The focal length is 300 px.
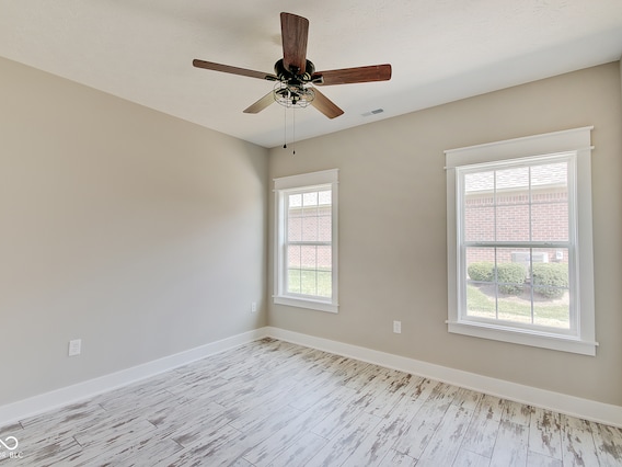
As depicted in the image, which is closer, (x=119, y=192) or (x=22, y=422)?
(x=22, y=422)

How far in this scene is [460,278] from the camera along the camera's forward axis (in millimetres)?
2839

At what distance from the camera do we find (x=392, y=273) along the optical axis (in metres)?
3.25

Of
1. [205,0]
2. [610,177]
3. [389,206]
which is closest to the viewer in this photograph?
[205,0]

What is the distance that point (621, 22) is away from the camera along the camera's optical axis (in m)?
1.80

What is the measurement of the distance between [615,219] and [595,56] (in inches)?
48.4

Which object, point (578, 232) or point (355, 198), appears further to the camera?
point (355, 198)

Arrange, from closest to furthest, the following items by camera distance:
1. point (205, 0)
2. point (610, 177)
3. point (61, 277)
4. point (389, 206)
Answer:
1. point (205, 0)
2. point (610, 177)
3. point (61, 277)
4. point (389, 206)

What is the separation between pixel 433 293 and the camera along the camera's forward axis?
296 cm

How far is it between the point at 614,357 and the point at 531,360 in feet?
1.74

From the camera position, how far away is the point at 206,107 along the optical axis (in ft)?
10.4

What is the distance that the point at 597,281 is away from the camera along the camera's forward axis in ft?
7.23

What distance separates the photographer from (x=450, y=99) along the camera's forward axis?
2.87m

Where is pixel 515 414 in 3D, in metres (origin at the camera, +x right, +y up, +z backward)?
(1.62, -1.43, -2.29)

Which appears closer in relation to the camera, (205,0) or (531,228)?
(205,0)

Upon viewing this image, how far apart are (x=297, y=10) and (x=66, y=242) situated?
102 inches

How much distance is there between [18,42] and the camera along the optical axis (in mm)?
2187

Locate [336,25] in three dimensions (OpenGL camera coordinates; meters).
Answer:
(0.17, 1.35, -1.93)

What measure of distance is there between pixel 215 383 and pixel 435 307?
2290mm

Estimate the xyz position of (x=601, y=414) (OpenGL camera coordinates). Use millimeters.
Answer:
(2196, -1367, -2157)

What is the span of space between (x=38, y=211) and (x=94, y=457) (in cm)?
190

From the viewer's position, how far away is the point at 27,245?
2.46m

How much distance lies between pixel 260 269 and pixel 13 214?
258 cm
